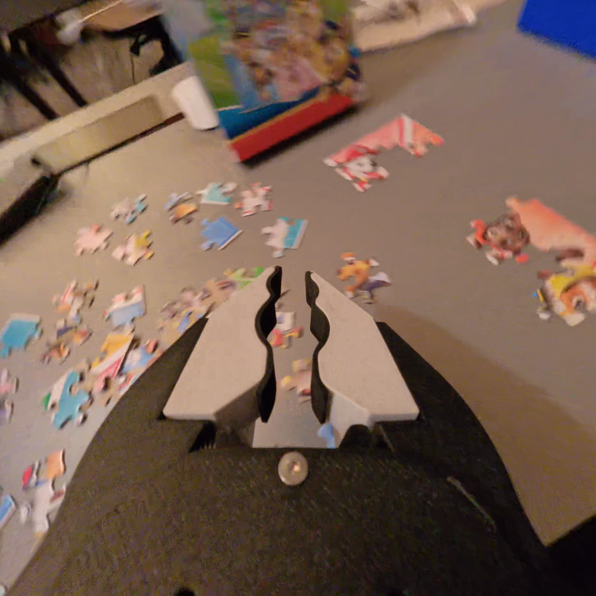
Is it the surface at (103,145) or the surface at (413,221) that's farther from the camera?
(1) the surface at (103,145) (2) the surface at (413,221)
1
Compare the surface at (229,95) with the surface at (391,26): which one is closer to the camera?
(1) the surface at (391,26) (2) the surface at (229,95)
2
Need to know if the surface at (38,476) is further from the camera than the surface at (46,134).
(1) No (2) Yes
1
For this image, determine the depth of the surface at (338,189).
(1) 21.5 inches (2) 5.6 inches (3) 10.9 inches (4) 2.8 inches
3
